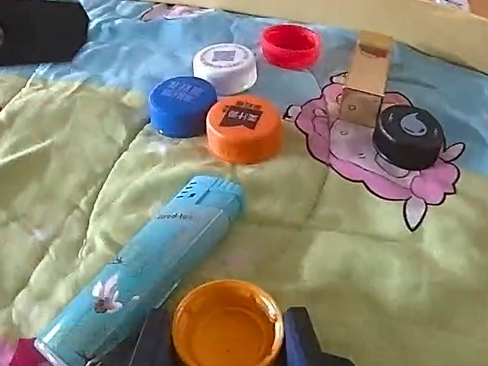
### If the teal tube were pushed sideways toward the image's nearest edge, would it go left or right?
Options: right | left
left

### If you nudge a selection box from the orange cap at column 242, row 128 to the teal tube on this image using arrow keys, do you press right or left?
Options: right | left
left

### Cutting a taut straight cable from the camera to each object, which object, the teal tube or the red cap at column 291, row 43, gets the shorter cable?
Options: the teal tube | the red cap
the teal tube

### If the black cap at column 409, row 133 were shoved sideways into the white cap at column 226, row 64, which side of the black cap at column 409, row 133 would take the hit, left or right, as the camera sees it?
Options: left | right
left

### With x growing to the right, is centre_x minus the black cap at column 409, row 133's x less than zero?
Options: no | yes
yes

